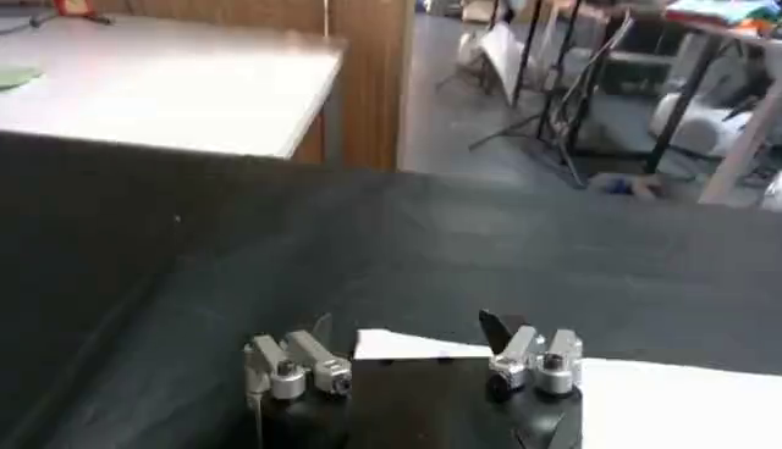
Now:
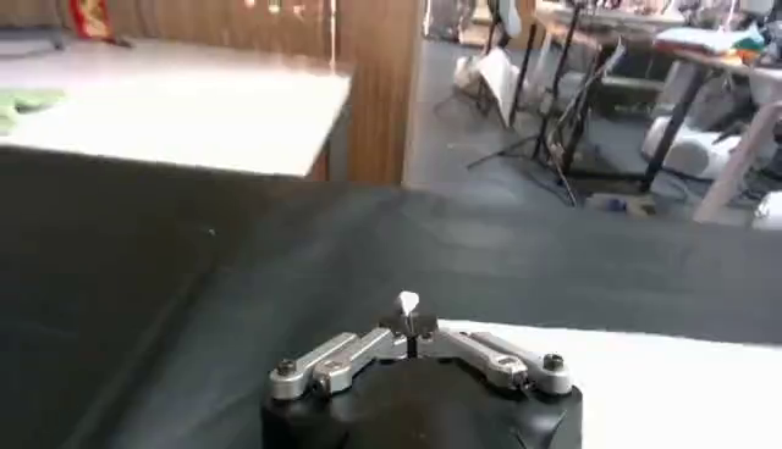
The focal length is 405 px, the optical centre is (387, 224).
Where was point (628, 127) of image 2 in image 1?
[635, 104]
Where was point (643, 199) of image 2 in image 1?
[649, 179]
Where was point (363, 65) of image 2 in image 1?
[356, 40]
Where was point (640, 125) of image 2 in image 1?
[648, 102]
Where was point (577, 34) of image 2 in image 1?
[583, 7]
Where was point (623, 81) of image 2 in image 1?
[632, 55]
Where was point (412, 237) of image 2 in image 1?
[394, 222]
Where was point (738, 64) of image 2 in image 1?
[753, 35]
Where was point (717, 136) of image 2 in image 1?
[729, 112]
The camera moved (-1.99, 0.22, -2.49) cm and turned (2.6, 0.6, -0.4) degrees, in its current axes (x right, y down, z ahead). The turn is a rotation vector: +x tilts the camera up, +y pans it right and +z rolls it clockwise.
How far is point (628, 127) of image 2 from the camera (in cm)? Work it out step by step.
Match in image 1: (635, 104)
Lens distortion: small
Corrected for the turn = (635, 104) rotated by (-2.6, -0.6, 0.4) degrees = (627, 126)
Disparity in x = 627 - 628 = -1 px, too small to triangulate
Estimated depth ≈ 327.9 cm
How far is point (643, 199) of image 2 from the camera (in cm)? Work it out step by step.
Match in image 1: (649, 179)
Lens distortion: small
Corrected for the turn = (649, 179) rotated by (-2.6, -0.6, 0.4) degrees = (642, 200)
Disparity in x = 642 - 643 = -1 px, too small to triangulate
Estimated depth ≈ 222.3 cm
